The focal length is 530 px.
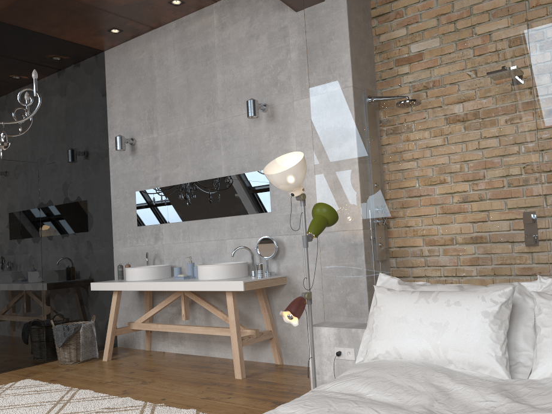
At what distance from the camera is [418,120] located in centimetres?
319

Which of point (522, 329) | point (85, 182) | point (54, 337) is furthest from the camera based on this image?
point (85, 182)

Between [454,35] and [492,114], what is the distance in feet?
1.71

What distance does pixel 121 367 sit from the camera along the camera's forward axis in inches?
192

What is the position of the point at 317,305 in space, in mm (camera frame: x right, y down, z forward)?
(339, 812, 4361)

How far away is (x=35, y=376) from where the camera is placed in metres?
4.73

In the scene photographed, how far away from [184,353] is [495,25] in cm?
402

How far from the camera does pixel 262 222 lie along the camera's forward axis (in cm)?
473

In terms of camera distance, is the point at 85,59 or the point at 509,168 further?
the point at 85,59

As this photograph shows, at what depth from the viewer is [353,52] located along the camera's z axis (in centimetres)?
347

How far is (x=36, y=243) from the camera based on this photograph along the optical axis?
535cm

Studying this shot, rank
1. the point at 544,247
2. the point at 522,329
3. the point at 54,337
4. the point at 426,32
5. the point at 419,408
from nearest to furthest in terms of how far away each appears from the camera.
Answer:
the point at 419,408 < the point at 522,329 < the point at 544,247 < the point at 426,32 < the point at 54,337

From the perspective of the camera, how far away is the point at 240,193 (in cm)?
489

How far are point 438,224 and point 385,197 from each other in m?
0.38

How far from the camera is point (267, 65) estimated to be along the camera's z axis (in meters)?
4.73

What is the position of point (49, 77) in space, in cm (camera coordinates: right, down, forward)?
(-236, -135, 563)

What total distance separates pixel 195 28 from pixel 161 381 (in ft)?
10.9

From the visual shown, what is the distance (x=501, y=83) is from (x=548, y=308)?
1278mm

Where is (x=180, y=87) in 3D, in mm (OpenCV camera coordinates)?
(-965, -1202, 5410)

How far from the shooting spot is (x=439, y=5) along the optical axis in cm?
312

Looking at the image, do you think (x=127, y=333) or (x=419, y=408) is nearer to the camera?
(x=419, y=408)

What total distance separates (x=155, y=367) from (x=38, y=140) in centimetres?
258

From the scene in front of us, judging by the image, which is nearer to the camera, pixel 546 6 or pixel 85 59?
pixel 546 6
